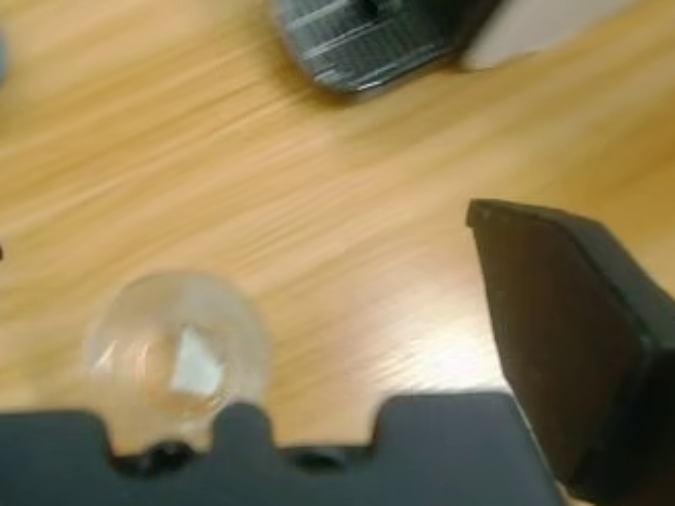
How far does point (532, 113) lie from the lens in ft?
1.278

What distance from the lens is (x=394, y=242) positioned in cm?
35.1

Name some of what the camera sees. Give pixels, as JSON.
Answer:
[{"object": "glass", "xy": [173, 353]}]

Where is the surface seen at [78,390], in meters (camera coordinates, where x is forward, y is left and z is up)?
(0.294, 0.132, -0.071)

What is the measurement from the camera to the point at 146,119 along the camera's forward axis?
1.102ft

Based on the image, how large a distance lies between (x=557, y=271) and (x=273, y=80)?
0.287m

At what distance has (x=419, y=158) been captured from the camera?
1.203ft

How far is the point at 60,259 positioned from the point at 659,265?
33.5cm

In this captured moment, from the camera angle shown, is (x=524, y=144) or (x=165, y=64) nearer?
(x=165, y=64)

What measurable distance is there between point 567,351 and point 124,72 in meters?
0.312

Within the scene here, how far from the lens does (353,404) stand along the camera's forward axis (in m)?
0.324

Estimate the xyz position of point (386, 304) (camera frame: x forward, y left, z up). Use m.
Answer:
(0.341, -0.026, -0.028)

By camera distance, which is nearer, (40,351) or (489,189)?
(40,351)

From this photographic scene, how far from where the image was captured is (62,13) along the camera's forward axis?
1.115ft

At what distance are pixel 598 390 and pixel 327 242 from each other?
0.848 feet

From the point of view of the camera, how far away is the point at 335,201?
13.75 inches

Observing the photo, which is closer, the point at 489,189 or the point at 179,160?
the point at 179,160

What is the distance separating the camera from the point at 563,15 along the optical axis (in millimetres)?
363
